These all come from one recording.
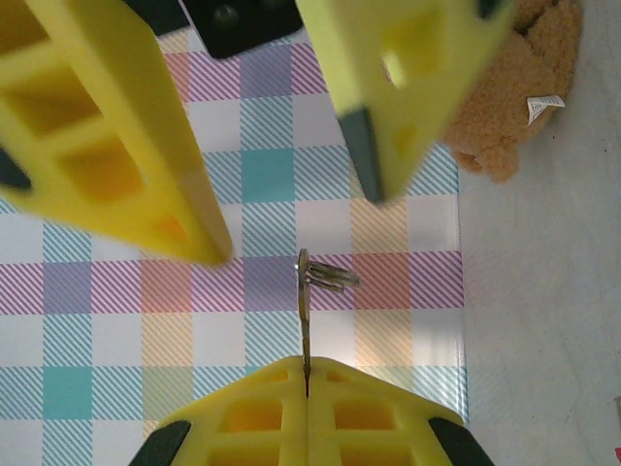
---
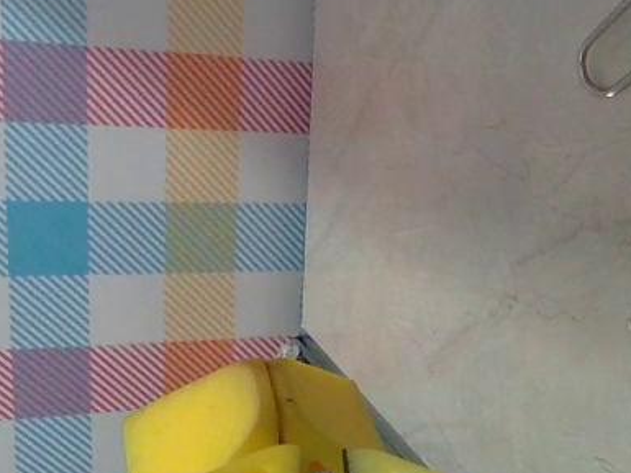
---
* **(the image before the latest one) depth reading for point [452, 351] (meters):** 0.58
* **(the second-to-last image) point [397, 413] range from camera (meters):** 0.07
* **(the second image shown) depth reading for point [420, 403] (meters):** 0.49
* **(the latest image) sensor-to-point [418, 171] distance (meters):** 0.49
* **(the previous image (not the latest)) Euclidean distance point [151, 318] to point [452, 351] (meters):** 0.48
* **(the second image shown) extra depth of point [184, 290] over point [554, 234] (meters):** 0.45
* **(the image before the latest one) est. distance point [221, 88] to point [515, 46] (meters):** 0.47
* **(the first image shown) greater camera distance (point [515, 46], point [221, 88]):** point [221, 88]
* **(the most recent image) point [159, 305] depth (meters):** 0.78
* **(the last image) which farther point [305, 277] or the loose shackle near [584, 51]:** point [305, 277]
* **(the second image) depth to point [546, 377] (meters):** 0.34
